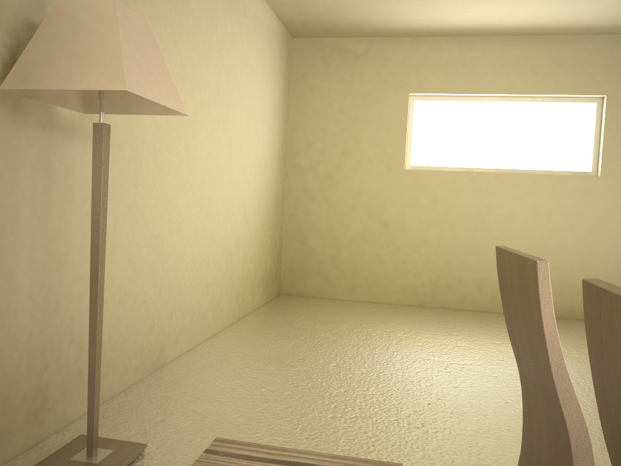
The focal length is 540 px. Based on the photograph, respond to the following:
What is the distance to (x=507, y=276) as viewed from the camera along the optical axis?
1.11 meters

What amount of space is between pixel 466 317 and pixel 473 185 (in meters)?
1.44

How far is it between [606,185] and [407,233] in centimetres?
212

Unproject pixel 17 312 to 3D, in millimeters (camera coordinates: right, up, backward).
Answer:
(-1170, -316, -2146)

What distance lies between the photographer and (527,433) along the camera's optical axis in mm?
1172

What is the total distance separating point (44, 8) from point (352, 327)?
11.5 ft

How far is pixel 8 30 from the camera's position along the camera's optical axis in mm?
2012

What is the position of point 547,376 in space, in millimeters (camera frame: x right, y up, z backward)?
(399, -241, -903)

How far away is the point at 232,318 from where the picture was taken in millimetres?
4732

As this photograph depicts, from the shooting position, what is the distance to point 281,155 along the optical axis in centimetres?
606

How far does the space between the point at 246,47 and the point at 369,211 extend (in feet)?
7.73

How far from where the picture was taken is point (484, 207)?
232 inches

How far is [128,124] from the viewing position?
2869 millimetres

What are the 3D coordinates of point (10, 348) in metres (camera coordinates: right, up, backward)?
(-1.18, -0.46, -2.12)

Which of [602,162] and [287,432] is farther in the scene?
[602,162]

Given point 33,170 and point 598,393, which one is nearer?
point 598,393

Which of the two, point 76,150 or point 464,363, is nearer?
point 76,150

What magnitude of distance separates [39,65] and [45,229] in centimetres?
70

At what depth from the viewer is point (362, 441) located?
250cm

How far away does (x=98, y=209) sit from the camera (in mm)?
2097

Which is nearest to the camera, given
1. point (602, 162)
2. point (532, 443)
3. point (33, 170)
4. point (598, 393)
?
point (598, 393)

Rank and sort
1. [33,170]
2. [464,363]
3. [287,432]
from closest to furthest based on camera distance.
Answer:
[33,170] → [287,432] → [464,363]

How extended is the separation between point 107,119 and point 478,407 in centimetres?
251
